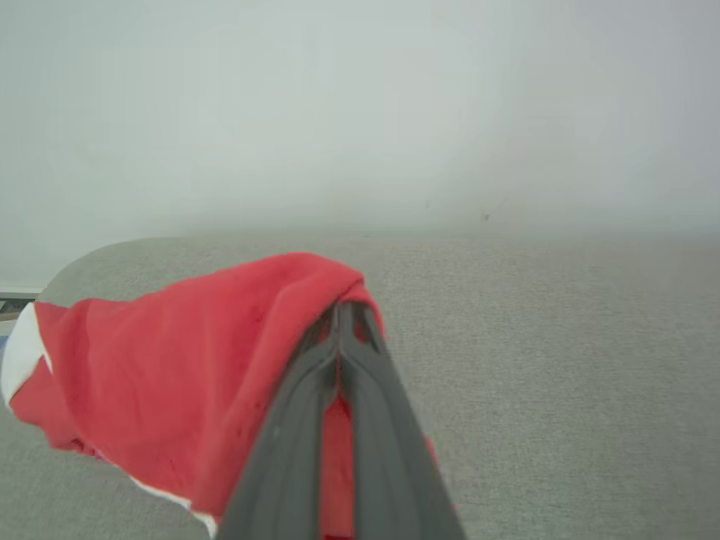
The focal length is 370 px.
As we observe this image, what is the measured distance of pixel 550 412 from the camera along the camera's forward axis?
0.822 ft

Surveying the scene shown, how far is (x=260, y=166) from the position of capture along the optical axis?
46.1cm

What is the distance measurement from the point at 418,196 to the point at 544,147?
0.16 m

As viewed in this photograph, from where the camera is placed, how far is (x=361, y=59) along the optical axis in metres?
0.37

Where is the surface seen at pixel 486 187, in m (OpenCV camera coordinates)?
(0.163, -0.109, 0.487)

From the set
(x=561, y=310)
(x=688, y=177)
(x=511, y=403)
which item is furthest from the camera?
(x=688, y=177)

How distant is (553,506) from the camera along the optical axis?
21.5 centimetres

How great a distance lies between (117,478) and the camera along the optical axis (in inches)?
8.77

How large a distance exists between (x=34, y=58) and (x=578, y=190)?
668mm

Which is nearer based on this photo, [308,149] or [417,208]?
[308,149]

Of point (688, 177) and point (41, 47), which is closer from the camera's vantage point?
point (41, 47)

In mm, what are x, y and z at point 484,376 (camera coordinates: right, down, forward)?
(86, 75, 266)

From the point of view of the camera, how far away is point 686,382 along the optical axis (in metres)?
0.27

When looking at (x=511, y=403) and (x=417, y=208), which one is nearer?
(x=511, y=403)

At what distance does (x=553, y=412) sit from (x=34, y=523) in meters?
0.34

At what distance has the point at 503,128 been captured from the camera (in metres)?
0.42

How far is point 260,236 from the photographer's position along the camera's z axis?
39.6cm

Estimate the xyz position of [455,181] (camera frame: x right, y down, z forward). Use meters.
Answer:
(0.122, -0.115, 0.480)

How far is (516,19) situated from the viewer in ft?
1.12

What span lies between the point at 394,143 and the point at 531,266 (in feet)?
0.69

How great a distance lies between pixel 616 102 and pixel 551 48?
4.11 inches

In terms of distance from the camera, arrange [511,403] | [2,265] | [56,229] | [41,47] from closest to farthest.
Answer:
[511,403] → [41,47] → [56,229] → [2,265]

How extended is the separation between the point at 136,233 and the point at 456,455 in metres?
0.55
